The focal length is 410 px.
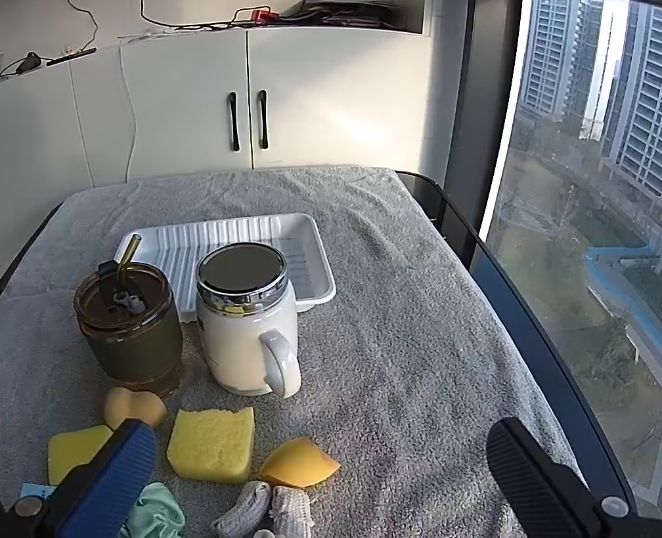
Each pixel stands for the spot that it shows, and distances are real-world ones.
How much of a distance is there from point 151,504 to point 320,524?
128 millimetres

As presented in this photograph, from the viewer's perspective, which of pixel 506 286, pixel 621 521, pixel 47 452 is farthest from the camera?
pixel 506 286

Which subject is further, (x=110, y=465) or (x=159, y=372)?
(x=159, y=372)

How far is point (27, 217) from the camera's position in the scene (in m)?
0.804

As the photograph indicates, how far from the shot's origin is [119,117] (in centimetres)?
73.1

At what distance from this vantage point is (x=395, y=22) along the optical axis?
0.846 metres

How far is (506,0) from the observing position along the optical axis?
2.085ft

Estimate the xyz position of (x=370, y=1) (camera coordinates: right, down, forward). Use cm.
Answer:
(9.4, -61.9, 78.0)

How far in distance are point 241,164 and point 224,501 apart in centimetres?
72.3

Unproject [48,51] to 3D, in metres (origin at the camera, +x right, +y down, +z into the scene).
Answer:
(-0.837, -0.686, 0.864)

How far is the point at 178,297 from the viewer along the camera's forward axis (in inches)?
18.21

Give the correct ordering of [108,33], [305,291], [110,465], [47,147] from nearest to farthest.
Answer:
[110,465], [305,291], [47,147], [108,33]

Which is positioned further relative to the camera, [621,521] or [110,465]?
[110,465]

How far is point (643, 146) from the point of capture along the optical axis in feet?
2.163

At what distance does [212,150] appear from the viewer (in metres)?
0.821

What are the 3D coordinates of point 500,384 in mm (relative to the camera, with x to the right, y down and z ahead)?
(173, 114, 372)

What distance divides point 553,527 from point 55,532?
0.341 feet

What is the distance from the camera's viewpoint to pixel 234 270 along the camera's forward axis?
31.4cm

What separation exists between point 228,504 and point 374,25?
97.1cm

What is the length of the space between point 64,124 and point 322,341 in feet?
2.485

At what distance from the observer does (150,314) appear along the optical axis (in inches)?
11.51

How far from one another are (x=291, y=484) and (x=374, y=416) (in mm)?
103

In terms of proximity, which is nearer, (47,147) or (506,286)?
(506,286)
